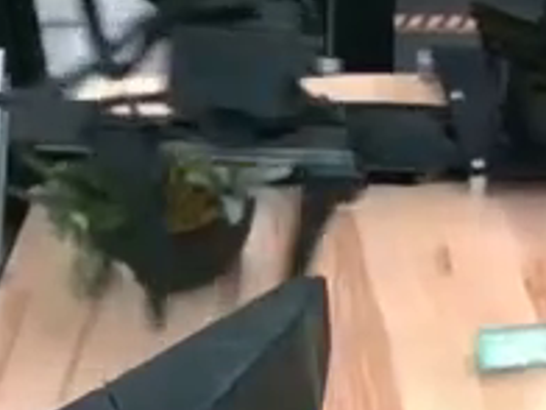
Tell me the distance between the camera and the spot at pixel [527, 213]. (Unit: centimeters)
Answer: 62.7 centimeters.
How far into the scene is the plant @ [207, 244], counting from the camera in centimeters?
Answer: 54.9 centimeters.
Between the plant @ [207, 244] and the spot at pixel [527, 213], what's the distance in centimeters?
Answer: 23.0 centimeters.
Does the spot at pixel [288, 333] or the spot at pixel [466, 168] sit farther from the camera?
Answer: The spot at pixel [466, 168].
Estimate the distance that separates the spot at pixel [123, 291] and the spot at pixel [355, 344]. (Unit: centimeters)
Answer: 14.8 centimeters.
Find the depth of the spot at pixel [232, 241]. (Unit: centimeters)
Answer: 55.9 centimeters.
